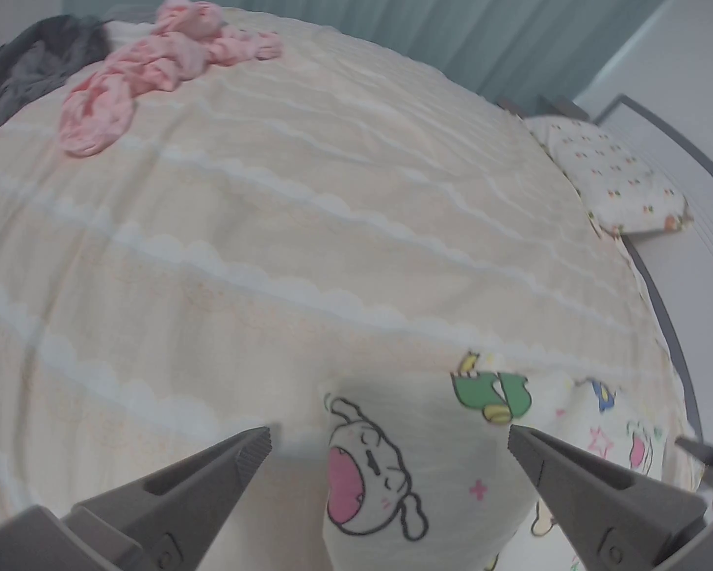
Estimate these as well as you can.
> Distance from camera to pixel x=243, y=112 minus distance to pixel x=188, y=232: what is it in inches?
about 3.2 in
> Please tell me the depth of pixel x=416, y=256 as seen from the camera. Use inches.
about 7.3 in
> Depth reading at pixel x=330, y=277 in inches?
about 6.0 in
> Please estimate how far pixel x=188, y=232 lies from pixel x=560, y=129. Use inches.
about 45.1 in
